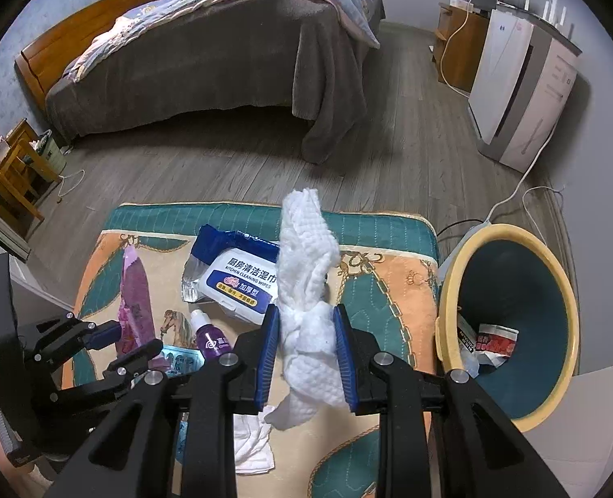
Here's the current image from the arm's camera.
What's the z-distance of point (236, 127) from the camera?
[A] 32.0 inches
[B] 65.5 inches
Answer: [A]
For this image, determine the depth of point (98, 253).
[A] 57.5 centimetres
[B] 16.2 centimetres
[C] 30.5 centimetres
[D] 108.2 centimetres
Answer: [C]
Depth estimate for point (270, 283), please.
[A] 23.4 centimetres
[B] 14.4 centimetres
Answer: [A]
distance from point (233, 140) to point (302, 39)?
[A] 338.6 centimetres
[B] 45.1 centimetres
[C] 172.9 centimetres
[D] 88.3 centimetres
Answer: [B]
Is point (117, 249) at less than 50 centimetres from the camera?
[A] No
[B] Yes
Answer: [B]
